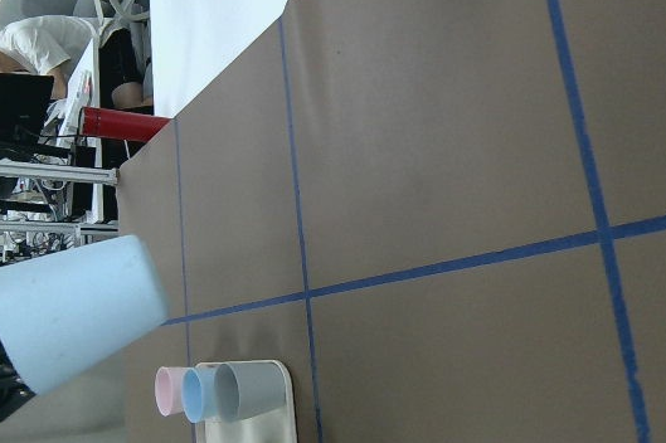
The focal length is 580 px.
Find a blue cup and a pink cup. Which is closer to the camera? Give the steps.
Blue cup: pixel (199, 379), depth ≈ 81.4 cm
Pink cup: pixel (169, 376), depth ≈ 91.7 cm
Depths: 81.4 < 91.7
Closer to the camera: blue cup
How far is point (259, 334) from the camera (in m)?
0.854
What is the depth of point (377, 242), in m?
0.647
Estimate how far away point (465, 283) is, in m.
0.543
